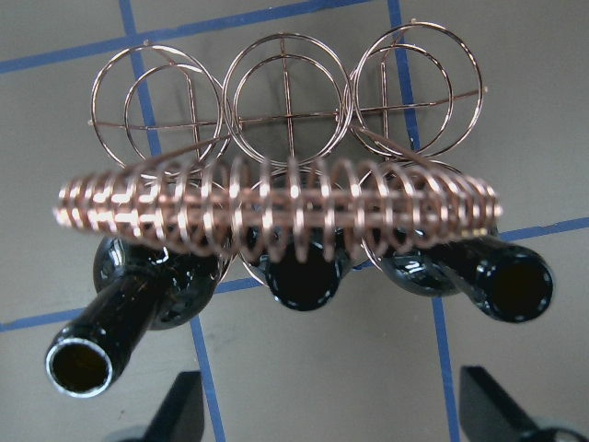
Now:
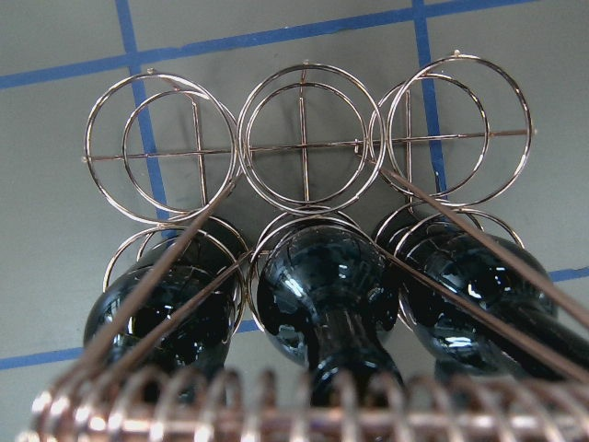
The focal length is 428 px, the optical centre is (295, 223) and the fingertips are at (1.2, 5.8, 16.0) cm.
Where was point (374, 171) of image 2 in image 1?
[343, 128]
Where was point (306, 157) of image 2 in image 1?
[292, 125]
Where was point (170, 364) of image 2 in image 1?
[168, 283]
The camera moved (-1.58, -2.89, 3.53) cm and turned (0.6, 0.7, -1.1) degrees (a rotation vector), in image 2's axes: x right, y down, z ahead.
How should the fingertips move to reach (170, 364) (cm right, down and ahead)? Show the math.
In image 1: (168, 283)
Lens distortion: small
Without the rotation = (168, 283) rotated by (-0.6, -0.7, 1.1) degrees = (161, 285)
Shift in y = 285 − 364 = -79 px
Pixels from centre = 285 − 223 = 62 px
Depth = (focal length × move down − pixels from centre × move ahead) ÷ shift = (428 × (-2.89) − 62 × 3.53) ÷ (-79) = (-1236.92 − 218.86) ÷ (-79) = -1455.78 ÷ (-79) = 18.4 cm
Right of the camera = (x − centre x) × depth ÷ focal length = (170 − 295) × 18.4 ÷ 428 = -5.4 cm
Down from the camera = (y − centre y) × depth ÷ focal length = (364 − 223) × 18.4 ÷ 428 = 6.1 cm
From the fingertips = (right, down, depth) − fingertips = (-5.4, 6.1, 18.4) − (1.2, 5.8, 16.0) = (-6.6, 0.3, 2.4) cm
Between the fingers? no
